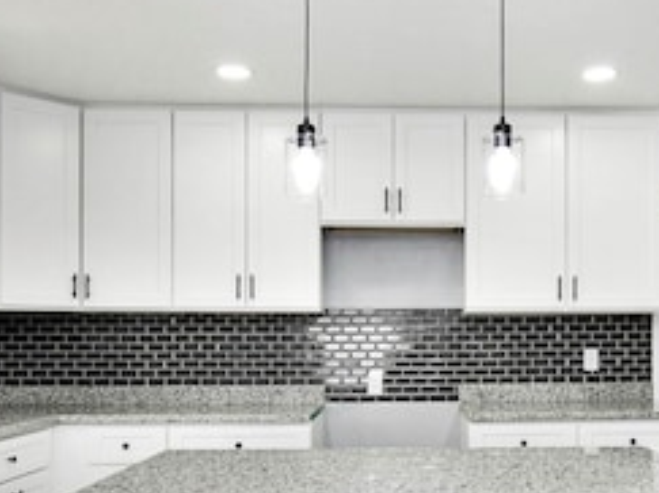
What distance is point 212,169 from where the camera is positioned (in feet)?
14.4

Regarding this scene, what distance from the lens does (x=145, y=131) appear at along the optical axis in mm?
4435

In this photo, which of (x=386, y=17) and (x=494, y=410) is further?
(x=494, y=410)

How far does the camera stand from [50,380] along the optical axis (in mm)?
4600

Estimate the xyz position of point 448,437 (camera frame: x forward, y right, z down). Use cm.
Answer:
(431, 66, 104)

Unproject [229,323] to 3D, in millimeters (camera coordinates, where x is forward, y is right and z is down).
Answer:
(4537, -524, 435)

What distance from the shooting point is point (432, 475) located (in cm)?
199

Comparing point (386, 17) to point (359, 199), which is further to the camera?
point (359, 199)

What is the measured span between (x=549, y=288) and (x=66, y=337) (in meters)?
2.61

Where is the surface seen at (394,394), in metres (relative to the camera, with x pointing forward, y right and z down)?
(4.42, 0.37, 0.82)

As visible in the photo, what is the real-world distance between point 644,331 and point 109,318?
293cm

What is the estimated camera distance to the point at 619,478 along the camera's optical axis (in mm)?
1906

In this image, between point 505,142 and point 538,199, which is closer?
point 505,142

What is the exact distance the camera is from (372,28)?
3294 millimetres

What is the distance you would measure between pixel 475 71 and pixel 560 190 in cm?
85

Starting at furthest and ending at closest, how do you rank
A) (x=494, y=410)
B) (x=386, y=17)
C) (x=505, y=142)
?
(x=494, y=410) → (x=386, y=17) → (x=505, y=142)

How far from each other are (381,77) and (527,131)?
880mm

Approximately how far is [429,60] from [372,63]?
25cm

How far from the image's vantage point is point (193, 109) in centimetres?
444

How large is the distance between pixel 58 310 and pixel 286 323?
114 centimetres

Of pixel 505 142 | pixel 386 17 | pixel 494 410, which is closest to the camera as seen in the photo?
pixel 505 142

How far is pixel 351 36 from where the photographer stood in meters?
3.39

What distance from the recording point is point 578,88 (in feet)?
12.8
